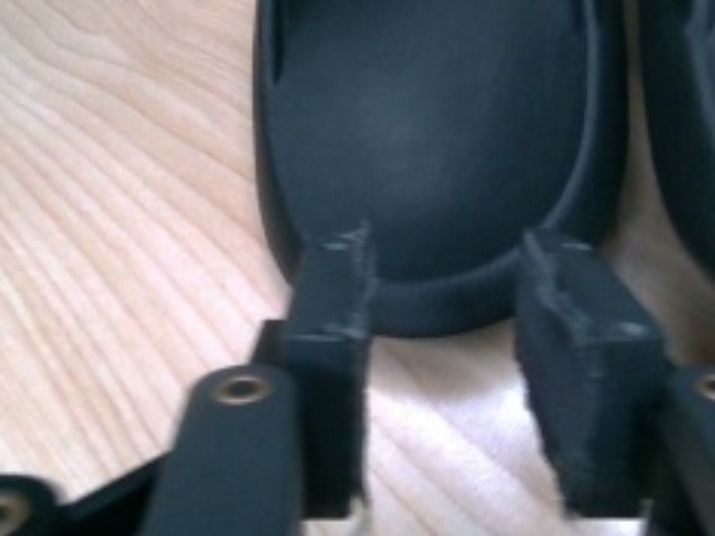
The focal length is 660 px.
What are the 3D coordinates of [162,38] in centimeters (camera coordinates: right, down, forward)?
(-7.0, -8.3, 23.8)

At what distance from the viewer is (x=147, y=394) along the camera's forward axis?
0.168 m

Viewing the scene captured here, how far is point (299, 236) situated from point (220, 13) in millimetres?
126

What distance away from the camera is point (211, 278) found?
0.593ft

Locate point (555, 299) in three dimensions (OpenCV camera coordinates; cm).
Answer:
(2.5, 0.4, 8.3)

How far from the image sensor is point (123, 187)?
0.206m

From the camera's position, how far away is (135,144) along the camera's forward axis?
214 mm

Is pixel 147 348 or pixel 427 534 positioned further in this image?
pixel 147 348

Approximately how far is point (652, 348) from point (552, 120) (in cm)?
8.1

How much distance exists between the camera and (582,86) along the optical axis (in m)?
0.142

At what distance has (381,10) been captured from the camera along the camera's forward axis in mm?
167

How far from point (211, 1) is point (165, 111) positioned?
53 mm

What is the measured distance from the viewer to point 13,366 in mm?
182

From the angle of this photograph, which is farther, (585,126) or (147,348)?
(147,348)

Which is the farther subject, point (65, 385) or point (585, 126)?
point (65, 385)

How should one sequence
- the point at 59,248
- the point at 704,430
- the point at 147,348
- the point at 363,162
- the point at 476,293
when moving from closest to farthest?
the point at 704,430 < the point at 476,293 < the point at 363,162 < the point at 147,348 < the point at 59,248

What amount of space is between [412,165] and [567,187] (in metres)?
0.034

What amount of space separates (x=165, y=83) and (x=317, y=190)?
10.0cm

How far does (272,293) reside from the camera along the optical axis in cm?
17.3

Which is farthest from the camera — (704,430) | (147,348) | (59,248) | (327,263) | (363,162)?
(59,248)

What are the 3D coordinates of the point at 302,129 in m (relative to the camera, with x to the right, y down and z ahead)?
(-0.013, -0.034, 0.162)

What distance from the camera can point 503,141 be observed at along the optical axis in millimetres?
143

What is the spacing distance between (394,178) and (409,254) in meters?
0.020
